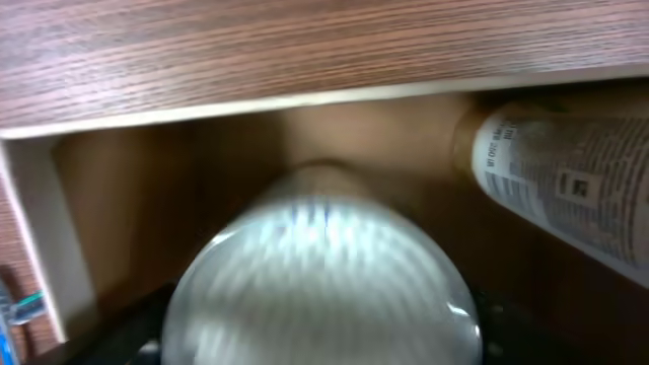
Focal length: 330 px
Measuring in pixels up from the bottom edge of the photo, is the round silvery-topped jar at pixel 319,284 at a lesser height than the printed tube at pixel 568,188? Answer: Yes.
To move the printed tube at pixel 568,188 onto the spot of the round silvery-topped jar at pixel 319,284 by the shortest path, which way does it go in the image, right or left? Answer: Left.
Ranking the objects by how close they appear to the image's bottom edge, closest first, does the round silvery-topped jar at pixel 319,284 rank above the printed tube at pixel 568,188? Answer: Yes.
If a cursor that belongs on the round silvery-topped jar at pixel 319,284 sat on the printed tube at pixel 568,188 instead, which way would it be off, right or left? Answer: Right.
